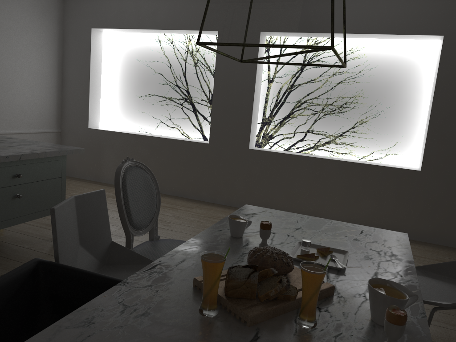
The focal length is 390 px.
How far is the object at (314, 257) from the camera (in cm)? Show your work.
Edges: (297, 258), (330, 247)
True size ≈ 13.7 cm
Size in pixels = sqrt((330 - 297)^2 + (258 - 247)^2) = 35 px
Distance from the camera = focal length * true size / size in pixels = 390 * 13.7 / 35 = 152.7 cm
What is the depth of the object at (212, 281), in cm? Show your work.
Edges: (215, 251), (203, 316)
True size ≈ 17.4 cm
Size in pixels = sqrt((215 - 203)^2 + (316 - 251)^2) = 66 px
Distance from the camera = focal length * true size / size in pixels = 390 * 17.4 / 66 = 102.8 cm
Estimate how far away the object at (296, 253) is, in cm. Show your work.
Edges: (292, 249), (347, 261)
True size ≈ 22.2 cm
Size in pixels = sqrt((347 - 292)^2 + (261 - 249)^2) = 56 px
Distance from the camera = focal length * true size / size in pixels = 390 * 22.2 / 56 = 154.6 cm
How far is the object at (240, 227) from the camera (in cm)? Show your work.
Edges: (238, 215), (238, 238)
True size ≈ 10.0 cm
Size in pixels = 238 - 215 = 23 px
Distance from the camera = focal length * true size / size in pixels = 390 * 10.0 / 23 = 169.6 cm
